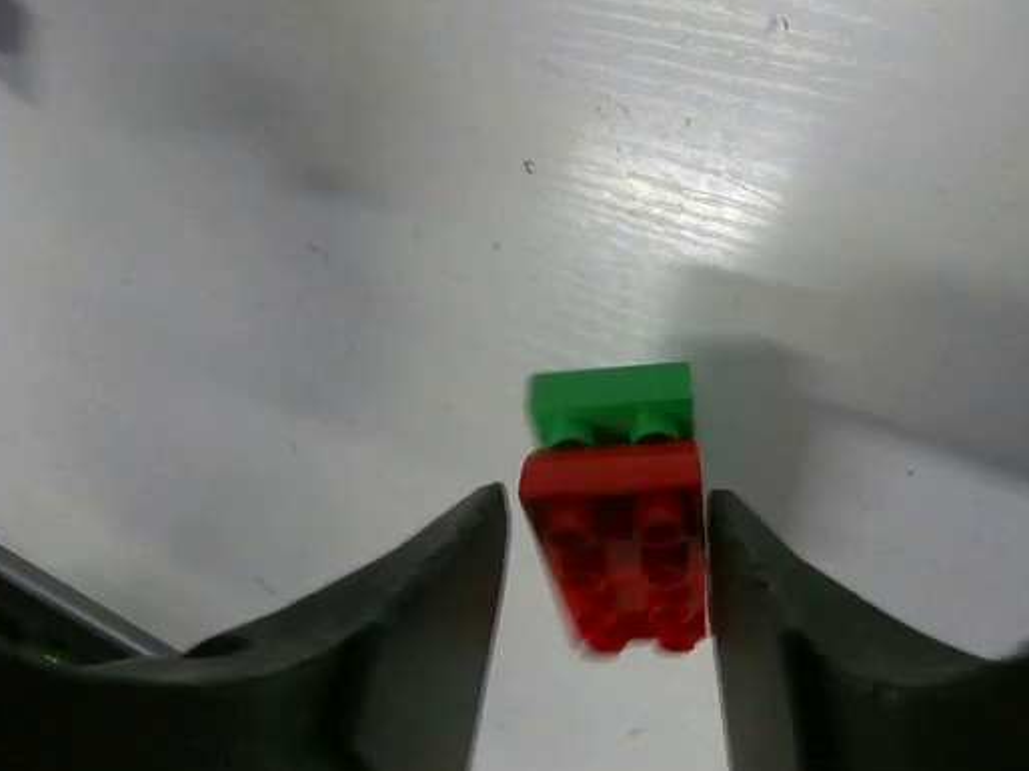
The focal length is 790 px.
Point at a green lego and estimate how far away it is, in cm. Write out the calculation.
Location: (597, 405)
Opposite edges: (529, 411), (691, 400)
Span in pixels = √((691 − 529)² + (411 − 400)²) = 162 px
Actual span ≈ 3.0 cm
Depth = focal length × actual span ÷ span in pixels = 790 × 3.0 ÷ 162 = 14.6 cm
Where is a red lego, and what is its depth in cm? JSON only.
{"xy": [613, 513], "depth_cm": 14.2}
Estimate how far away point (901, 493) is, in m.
0.175
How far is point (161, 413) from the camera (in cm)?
29.1
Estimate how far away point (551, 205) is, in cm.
18.0
